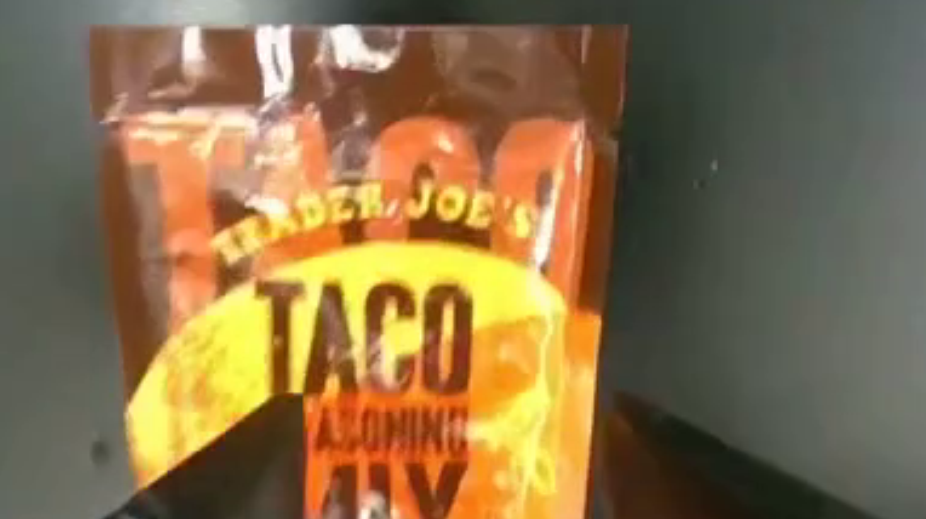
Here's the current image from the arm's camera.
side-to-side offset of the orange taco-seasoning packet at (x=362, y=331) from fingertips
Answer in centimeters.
left by 1.5 cm

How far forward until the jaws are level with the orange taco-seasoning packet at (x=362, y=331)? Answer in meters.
about 0.007 m

